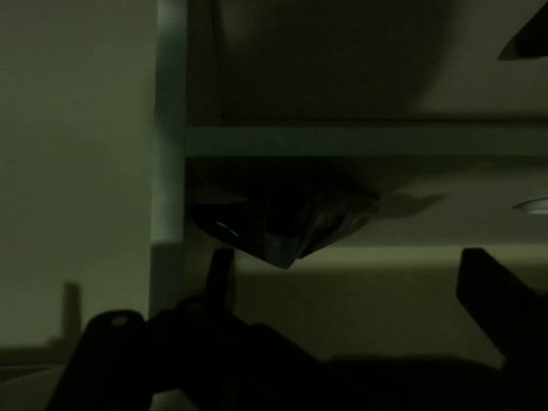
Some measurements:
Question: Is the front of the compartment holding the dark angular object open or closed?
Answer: It is open

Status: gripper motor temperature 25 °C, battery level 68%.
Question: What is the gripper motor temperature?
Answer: The gripper motor temperature is 25 °C.

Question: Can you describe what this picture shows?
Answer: A dimly lit view of pale shelving with a dark, angular object in one compartment and black gripper parts at the bottom.

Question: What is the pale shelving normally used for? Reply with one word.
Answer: Storage

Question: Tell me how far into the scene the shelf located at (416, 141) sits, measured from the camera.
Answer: 7.0 in.

